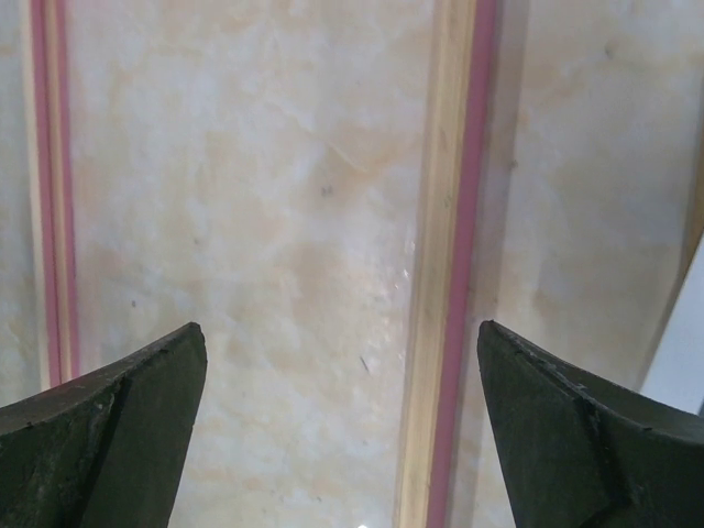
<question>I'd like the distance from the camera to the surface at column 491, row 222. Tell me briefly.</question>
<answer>183 mm, roughly.</answer>
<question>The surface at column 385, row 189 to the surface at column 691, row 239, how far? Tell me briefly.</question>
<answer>113 mm</answer>
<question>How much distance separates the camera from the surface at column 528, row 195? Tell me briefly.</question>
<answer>The camera is 174 mm from the surface at column 528, row 195.</answer>
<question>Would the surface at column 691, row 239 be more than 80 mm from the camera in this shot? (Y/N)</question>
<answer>Y</answer>
